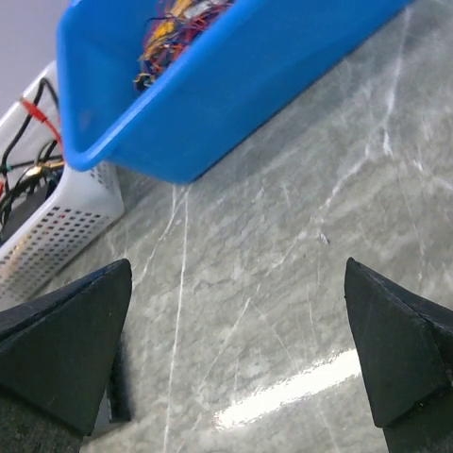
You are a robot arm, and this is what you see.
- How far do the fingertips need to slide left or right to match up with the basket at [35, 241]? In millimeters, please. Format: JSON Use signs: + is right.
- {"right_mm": -237}
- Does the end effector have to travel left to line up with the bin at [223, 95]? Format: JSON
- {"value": true}
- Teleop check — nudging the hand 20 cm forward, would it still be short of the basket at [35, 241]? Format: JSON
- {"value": false}
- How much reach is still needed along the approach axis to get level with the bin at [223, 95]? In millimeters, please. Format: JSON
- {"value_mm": 210}
